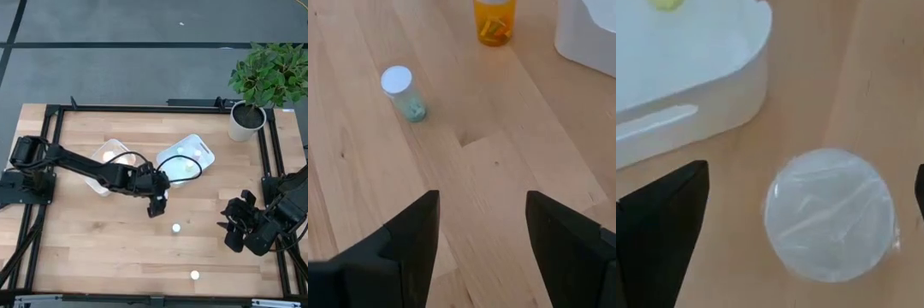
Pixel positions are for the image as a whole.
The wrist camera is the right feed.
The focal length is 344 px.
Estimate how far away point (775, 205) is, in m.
0.12
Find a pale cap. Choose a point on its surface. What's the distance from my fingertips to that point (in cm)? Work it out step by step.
Where the fingertips would meet: pixel (814, 180), depth ~ 11.0 cm
Pale cap: pixel (831, 213), depth ~ 11.8 cm
Ahead = object depth - fingertip depth = 11.8 - 11.0 = 0.8 cm
Right of the fingertips ~ 0.7 cm
Down from the fingertips ~ 1.3 cm
Straight-line distance = sqrt(ahead**2 + right**2 + down**2) = sqrt(0.8**2 + 0.7**2 + 1.3**2) = 1.7 cm
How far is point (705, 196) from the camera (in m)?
0.11
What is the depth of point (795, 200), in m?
0.12
